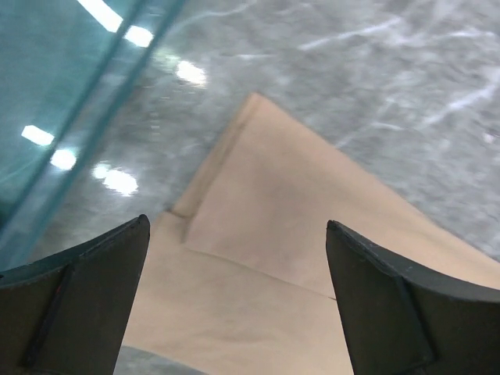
The side-to-side move that centers the gripper on the tan cloth located at (233, 301) is 0.8 cm left.
The forward offset of the tan cloth located at (233, 301) from the gripper's fingertips along the gripper's axis is 1.1 cm.
